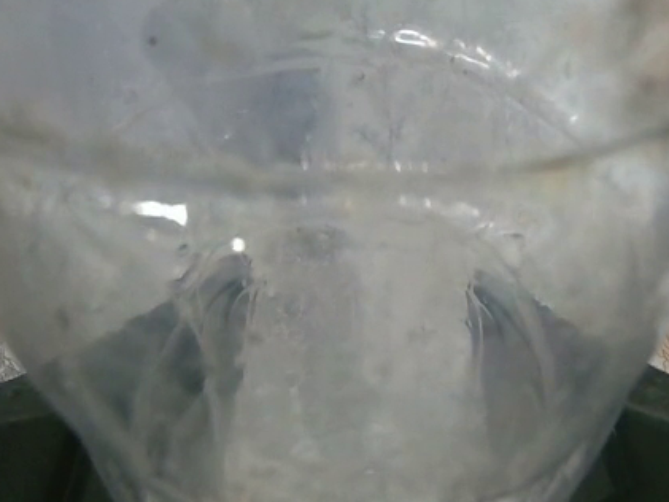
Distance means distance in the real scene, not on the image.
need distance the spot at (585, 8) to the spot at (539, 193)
about 8.7 cm

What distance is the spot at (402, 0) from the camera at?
about 30.0 cm

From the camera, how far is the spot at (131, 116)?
about 33.8 cm

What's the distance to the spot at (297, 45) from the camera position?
about 31.7 cm

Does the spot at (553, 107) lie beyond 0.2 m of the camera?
yes

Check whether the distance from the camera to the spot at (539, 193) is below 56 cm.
yes

